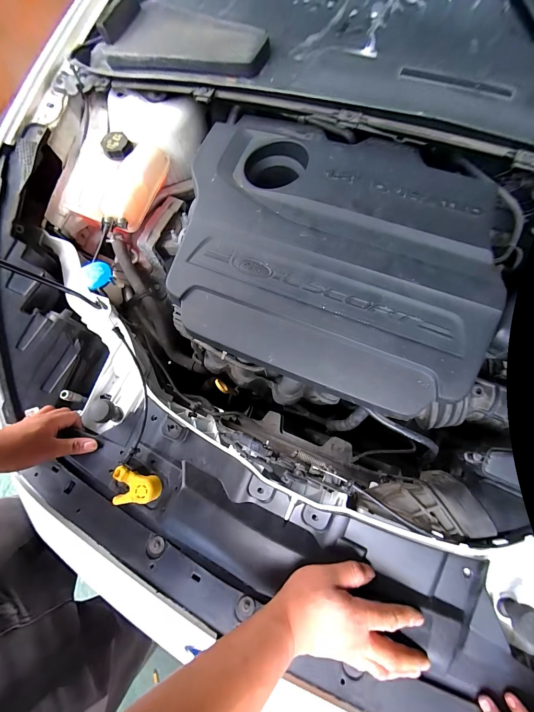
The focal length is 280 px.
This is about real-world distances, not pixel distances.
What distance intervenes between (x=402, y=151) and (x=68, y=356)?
2.359 ft

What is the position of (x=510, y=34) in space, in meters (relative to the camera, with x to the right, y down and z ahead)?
(0.372, -0.491, 0.435)

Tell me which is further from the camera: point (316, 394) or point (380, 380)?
point (316, 394)

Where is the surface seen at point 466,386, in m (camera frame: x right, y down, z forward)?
(0.267, 0.041, 0.381)

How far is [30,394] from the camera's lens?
0.514 m

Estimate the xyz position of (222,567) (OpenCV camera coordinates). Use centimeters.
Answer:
(-6.1, 29.0, 39.1)

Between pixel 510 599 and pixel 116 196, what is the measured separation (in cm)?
91.9

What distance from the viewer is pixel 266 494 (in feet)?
1.353

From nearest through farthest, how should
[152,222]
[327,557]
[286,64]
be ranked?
[327,557] → [286,64] → [152,222]

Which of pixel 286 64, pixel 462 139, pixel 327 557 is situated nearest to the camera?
pixel 327 557

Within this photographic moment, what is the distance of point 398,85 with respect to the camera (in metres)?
0.426

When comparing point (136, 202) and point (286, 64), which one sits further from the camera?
point (136, 202)

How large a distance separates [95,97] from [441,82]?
28.12 inches

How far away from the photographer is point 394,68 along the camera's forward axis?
41.6cm

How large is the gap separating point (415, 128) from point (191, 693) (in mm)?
721

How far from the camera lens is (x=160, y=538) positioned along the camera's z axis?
0.412 meters

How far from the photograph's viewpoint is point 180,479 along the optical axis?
16.78 inches

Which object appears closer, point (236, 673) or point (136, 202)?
point (236, 673)

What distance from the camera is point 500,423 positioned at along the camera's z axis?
18.14 inches

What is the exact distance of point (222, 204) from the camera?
18.86 inches

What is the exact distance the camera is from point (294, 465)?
0.410m

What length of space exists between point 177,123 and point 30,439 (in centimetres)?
68.9

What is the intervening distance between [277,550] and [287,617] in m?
0.074
